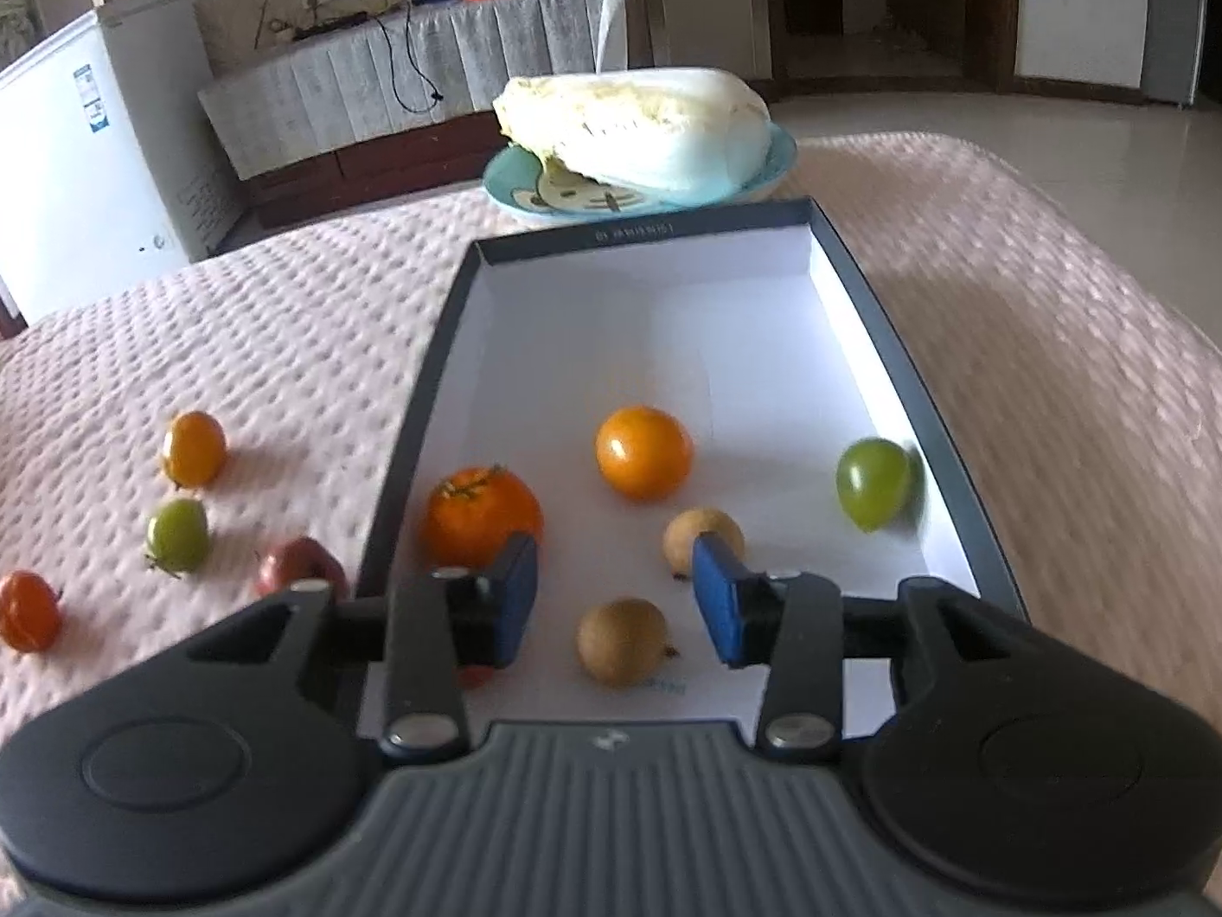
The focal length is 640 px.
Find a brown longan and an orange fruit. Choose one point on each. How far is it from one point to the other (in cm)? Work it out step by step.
Brown longan: at (623, 641), depth: about 16.1 cm
Orange fruit: at (643, 453), depth: about 20.6 cm
Gap in the image plane: about 4.6 cm
Depth gap = 20.6 - 16.1 = 4.5 cm
Distance = sqrt(gap in the image plane^2 + depth gap^2) = sqrt(4.6^2 + 4.5^2) = 6.4 cm
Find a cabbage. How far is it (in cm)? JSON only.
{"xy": [639, 135], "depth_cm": 35.3}
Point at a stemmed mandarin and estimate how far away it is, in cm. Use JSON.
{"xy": [483, 516], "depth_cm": 19.0}
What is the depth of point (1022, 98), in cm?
202.5
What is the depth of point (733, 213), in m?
0.304
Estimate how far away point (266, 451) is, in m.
0.277
